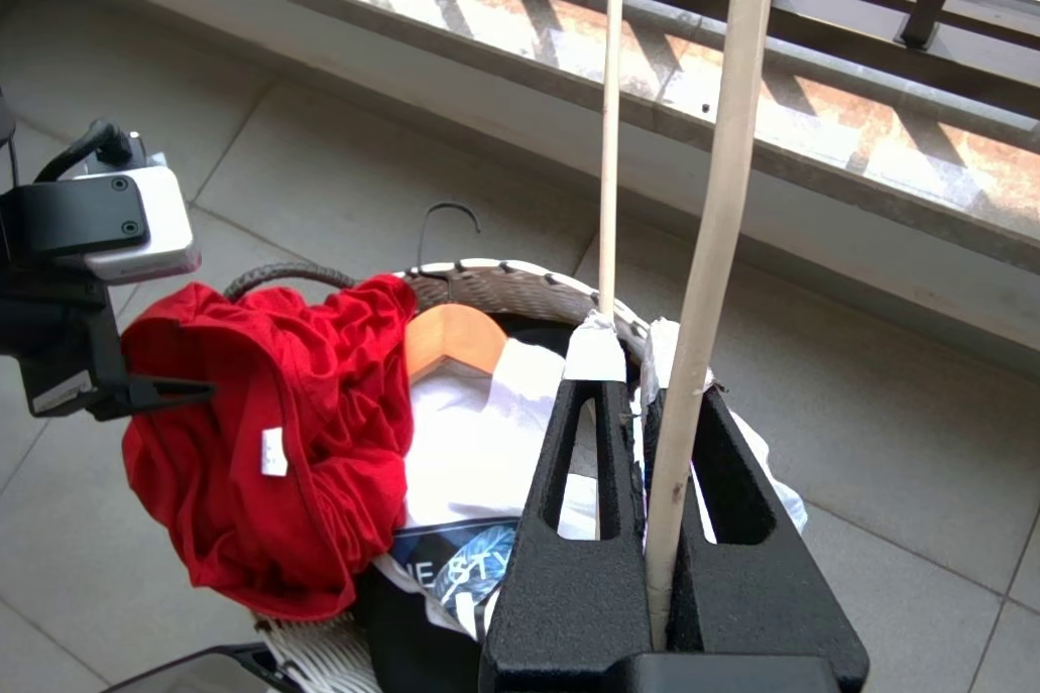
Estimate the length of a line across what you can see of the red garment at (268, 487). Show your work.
Actual size ~ 21.2 cm
Opposite edges: (268, 289), (268, 614)
Apparent size = 614 - 289 = 325 px
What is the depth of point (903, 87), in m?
0.538
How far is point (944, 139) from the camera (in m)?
0.524
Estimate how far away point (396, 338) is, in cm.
48.1
